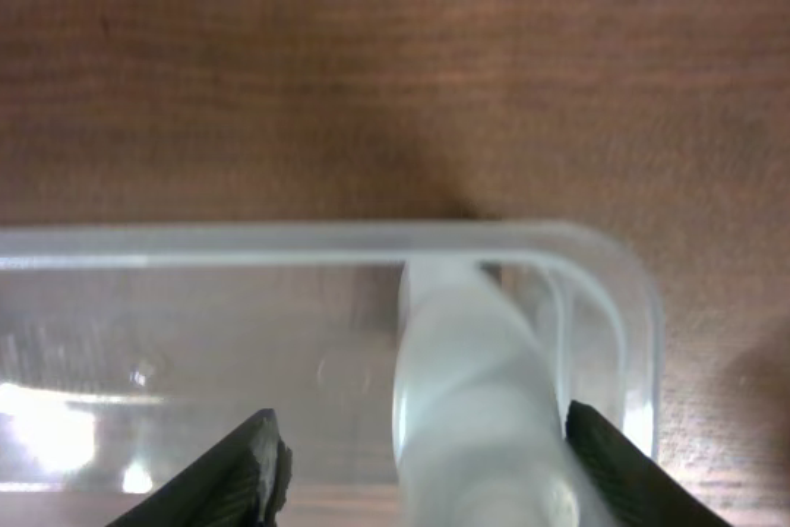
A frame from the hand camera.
- From the tips of the fingers, how far forward along the approach axis is the container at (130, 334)?
1: 0.09 m
2: 0.05 m
3: 0.03 m
- 1
- Work out how far left or right the container is from the claw.
1: left 0.11 m
2: right 0.11 m
- 1
